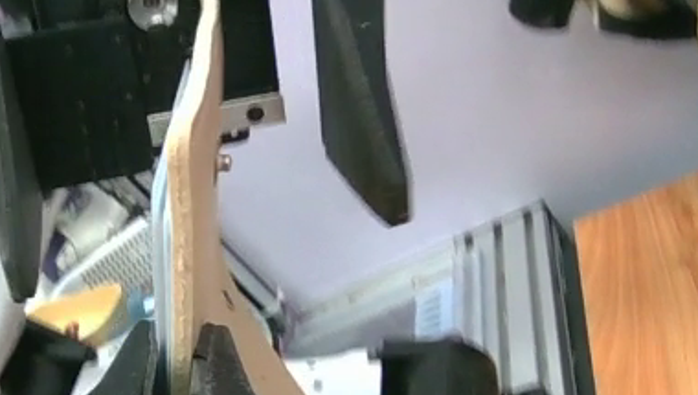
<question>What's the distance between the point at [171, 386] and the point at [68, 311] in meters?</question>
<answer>The distance is about 0.918m.</answer>
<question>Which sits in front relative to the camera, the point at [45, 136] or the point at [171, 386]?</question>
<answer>It looks like the point at [171, 386] is nearer.</answer>
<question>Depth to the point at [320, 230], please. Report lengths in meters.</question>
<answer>The point at [320, 230] sits about 0.805m away.</answer>
